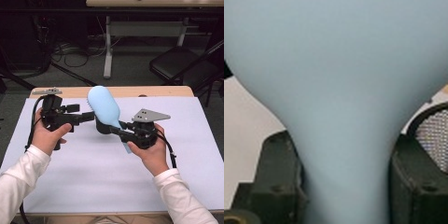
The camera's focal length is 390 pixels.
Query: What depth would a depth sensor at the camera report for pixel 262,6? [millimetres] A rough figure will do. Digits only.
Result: 83
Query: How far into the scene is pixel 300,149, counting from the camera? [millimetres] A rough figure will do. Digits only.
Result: 91
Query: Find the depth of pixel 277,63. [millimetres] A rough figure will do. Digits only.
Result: 86
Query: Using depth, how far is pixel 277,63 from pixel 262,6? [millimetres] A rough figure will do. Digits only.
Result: 12
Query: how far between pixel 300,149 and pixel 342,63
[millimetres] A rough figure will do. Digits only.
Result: 22
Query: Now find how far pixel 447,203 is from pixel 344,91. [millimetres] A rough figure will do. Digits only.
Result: 31
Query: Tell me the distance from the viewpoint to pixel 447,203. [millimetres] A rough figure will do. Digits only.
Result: 75
